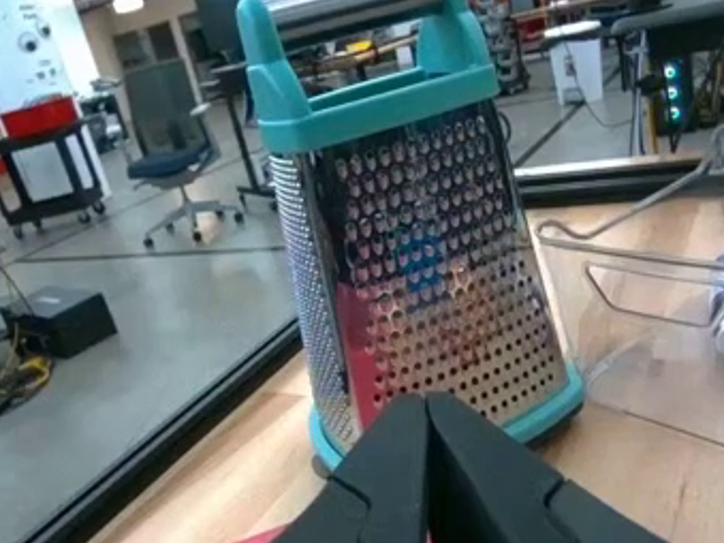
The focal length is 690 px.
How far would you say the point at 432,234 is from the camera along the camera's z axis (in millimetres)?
330

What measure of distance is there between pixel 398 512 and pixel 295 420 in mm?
400

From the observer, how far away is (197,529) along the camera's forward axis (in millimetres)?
376

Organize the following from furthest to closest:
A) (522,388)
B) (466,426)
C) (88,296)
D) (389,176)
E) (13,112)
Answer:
(13,112), (88,296), (522,388), (389,176), (466,426)

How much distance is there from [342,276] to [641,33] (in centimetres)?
90.2

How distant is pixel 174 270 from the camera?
3.798m

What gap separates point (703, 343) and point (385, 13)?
27.6 centimetres

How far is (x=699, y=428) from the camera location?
35.2 cm

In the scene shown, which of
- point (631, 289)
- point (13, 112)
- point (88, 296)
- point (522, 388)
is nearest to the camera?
point (522, 388)

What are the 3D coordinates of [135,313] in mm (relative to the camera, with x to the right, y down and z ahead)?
(-1085, 202, 3310)

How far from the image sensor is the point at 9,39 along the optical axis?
15.286ft

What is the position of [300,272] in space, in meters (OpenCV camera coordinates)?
(-0.031, 0.001, 0.349)

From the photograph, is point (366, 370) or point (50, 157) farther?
point (50, 157)

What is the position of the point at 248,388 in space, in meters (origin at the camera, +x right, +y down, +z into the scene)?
(-0.083, 0.086, 0.506)

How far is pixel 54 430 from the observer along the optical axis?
93.35 inches

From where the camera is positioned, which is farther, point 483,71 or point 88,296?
point 88,296

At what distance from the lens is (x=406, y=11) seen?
0.336 meters

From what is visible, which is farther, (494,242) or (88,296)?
(88,296)

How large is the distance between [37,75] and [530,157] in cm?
337.4

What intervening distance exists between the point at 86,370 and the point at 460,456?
9.804 ft

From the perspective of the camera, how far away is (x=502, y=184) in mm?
342

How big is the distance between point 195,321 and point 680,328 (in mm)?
2741

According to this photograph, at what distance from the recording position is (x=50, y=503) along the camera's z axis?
1951 millimetres
